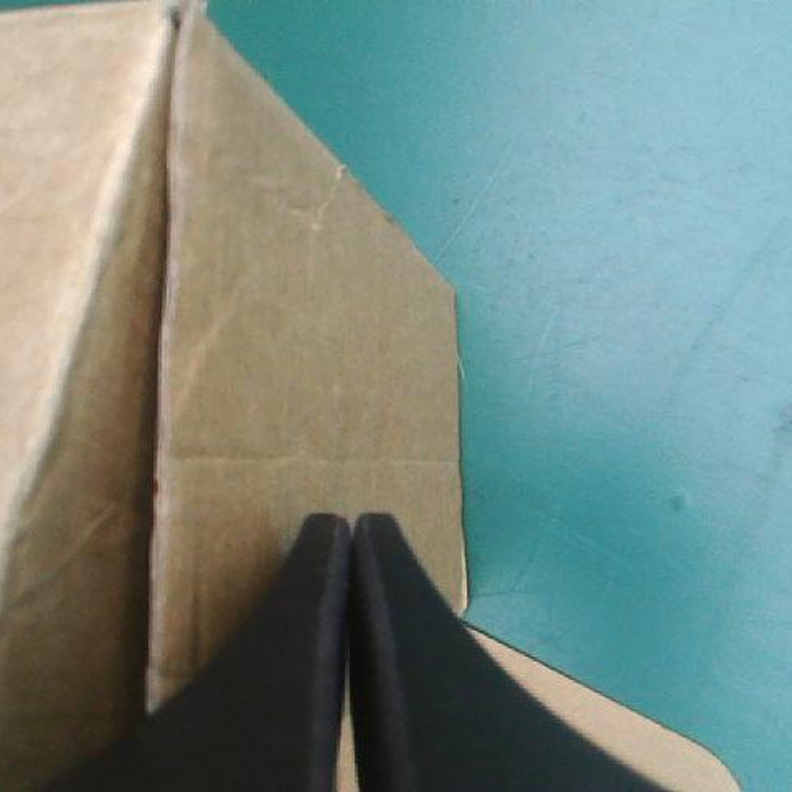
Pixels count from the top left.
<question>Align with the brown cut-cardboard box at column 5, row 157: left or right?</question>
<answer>Left.</answer>
